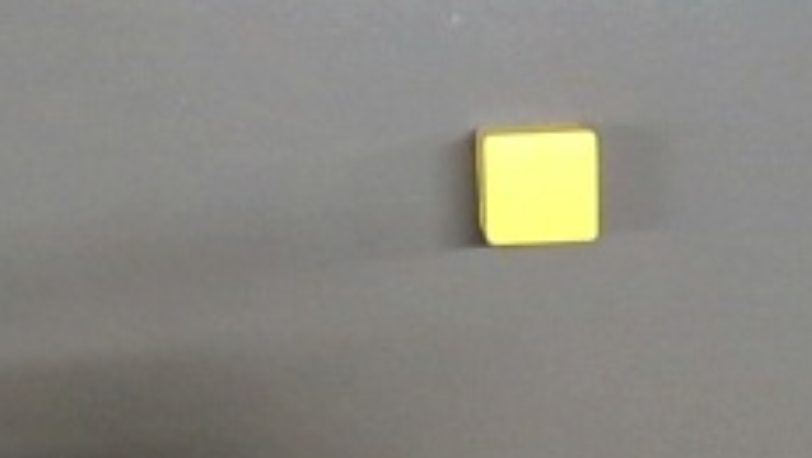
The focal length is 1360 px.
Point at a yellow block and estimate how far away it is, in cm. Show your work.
Position in the image: (537, 169)
Edges: (477, 189), (596, 183)
Span in pixels = sqrt((596 - 477)^2 + (189 - 183)^2) = 119 px
Real span: about 5.3 cm
Depth = focal length * real span / span in pixels = 1360 * 5.3 / 119 = 60.6 cm
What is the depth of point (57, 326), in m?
0.671
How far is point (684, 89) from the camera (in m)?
0.645
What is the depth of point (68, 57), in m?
0.649
